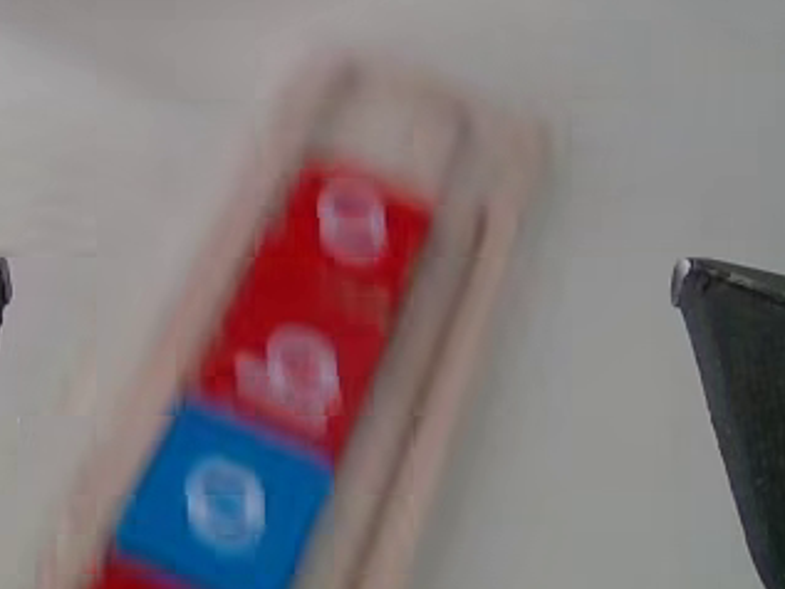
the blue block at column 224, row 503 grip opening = 3.1 centimeters
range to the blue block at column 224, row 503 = 17.4 centimeters
